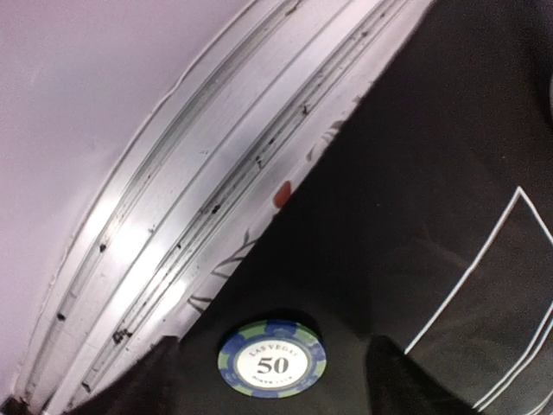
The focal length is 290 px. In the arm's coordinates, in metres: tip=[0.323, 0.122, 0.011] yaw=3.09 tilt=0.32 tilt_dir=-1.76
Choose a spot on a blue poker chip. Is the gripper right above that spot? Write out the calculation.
Blue poker chip: at (273, 358)
Spot straight below the gripper: (274, 352)
Offset right in the image ~ -0.001 m
Offset up in the image ~ -0.002 m
Image right, in the arm's axes = (cos(yaw), sin(yaw)) = (cos(3.09), sin(3.09)) = (-0.999, 0.052)
Image up, in the arm's axes = (-sin(yaw), cos(yaw)) = (-0.052, -0.999)
Move = offset right * image right + offset up * image up = -0.001 * (-0.999, 0.052) + (-0.002) * (-0.052, -0.999) = (0.001, 0.002) m
New position = tip + move = (0.323, 0.122) + (0.001, 0.002) = (0.324, 0.124) m
Distance to move = sqrt(0.001**2 + 0.002**2) = 0.002 m
Lined up (within 0.02 m)? 0.002 < 0.02, so yes
